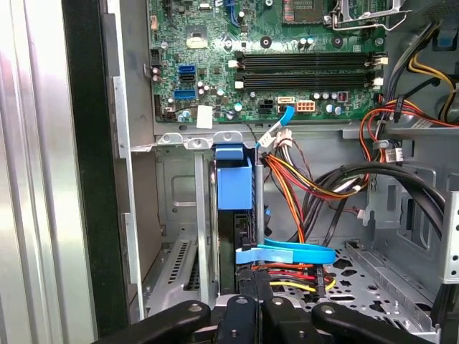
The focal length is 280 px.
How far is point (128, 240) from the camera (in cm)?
17.0
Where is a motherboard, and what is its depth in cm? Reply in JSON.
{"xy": [265, 57], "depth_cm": 29.7}
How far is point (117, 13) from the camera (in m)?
0.15
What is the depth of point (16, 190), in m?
0.34
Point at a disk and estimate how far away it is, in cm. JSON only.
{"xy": [234, 184], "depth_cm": 17.6}
